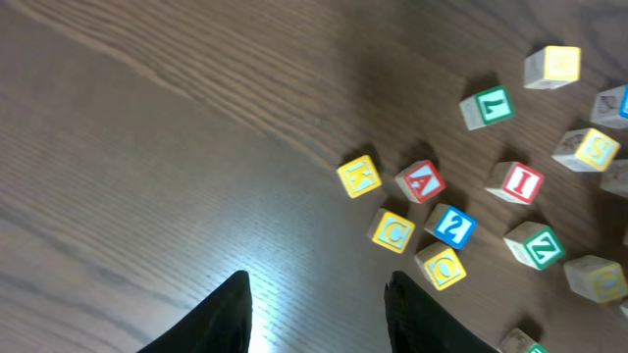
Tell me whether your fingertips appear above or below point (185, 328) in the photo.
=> Above
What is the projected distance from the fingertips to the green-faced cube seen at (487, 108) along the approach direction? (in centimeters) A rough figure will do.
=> About 21cm
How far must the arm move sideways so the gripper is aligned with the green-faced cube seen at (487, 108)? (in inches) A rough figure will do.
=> 6in right
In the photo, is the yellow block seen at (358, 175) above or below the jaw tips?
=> Above
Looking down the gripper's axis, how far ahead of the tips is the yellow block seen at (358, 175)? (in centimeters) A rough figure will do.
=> About 19cm
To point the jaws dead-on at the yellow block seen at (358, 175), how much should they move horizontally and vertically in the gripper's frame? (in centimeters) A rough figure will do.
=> 4cm right, 5cm down
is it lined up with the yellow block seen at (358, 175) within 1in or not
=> No
